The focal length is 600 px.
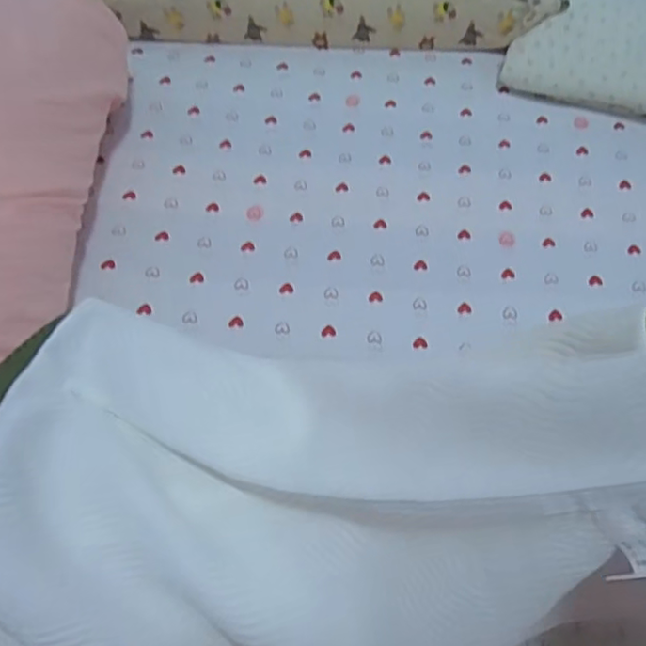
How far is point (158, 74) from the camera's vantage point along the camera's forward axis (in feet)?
2.48

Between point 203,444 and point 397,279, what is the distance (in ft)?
1.03

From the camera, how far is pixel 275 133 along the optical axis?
73.0 centimetres

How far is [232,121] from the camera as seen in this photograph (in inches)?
28.88

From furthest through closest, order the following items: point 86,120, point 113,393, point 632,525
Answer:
point 86,120 → point 113,393 → point 632,525

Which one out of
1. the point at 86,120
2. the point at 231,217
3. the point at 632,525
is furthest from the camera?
the point at 231,217

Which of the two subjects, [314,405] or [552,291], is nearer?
[314,405]

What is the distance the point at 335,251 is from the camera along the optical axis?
2.205ft

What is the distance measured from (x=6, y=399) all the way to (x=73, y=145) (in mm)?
299

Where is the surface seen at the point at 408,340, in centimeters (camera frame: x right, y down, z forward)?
(9.1, 1.8, 63.8)

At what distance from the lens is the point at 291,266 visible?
2.191 ft

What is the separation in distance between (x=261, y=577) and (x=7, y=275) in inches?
12.63

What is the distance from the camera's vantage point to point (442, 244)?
26.67 inches

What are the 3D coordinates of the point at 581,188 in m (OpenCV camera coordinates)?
(0.310, -0.162, 0.704)

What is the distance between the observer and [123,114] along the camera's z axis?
73.3cm

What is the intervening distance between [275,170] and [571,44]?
15.72 inches

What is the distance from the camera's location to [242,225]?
2.242 feet

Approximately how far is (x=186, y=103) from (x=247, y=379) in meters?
0.43

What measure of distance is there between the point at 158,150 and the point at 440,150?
0.34 m

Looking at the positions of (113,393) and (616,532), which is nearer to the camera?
(616,532)

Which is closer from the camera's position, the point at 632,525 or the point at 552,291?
the point at 632,525

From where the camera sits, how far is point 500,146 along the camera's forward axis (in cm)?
72.2

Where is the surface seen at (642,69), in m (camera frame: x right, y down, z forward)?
(0.384, -0.305, 0.690)
